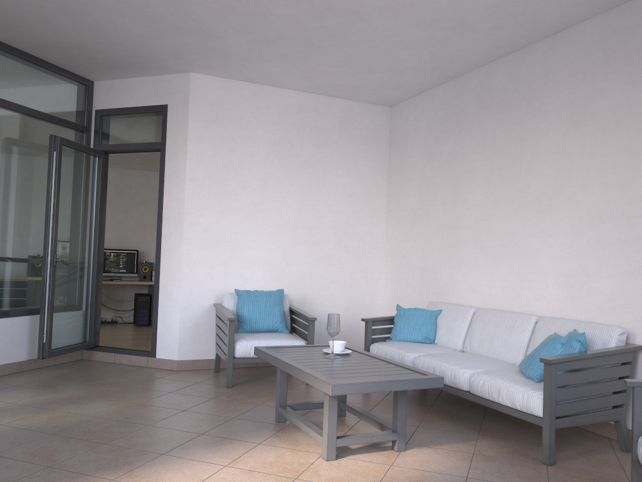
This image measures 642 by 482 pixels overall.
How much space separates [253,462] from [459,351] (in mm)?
2251

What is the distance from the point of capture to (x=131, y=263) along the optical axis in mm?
9631

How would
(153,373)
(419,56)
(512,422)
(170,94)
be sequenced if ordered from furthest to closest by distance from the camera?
(170,94), (153,373), (419,56), (512,422)

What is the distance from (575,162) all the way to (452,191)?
1.40 m

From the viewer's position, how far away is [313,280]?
5957 millimetres

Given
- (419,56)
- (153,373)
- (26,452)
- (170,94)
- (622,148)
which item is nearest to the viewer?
(26,452)

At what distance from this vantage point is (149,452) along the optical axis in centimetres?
311

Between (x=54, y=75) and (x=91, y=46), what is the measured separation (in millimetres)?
791

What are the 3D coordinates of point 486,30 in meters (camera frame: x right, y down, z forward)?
(1.26, -1.60, 4.23)

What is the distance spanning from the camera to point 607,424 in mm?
3699

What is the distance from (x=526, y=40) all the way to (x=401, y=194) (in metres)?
2.15

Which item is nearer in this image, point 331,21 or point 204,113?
point 331,21

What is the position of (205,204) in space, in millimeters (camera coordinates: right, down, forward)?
(-1135, -356, 5486)

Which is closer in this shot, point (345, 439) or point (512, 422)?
point (345, 439)

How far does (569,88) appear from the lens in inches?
162

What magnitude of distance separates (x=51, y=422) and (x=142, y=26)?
2.99 m

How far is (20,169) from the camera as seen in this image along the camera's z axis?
5.06 metres

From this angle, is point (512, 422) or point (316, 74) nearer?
point (512, 422)

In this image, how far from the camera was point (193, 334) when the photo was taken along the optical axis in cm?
541

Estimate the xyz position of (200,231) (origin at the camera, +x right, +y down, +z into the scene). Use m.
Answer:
(-1.18, -0.09, 5.46)

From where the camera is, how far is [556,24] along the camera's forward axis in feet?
13.4

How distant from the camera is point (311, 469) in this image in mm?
2934

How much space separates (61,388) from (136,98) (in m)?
2.90
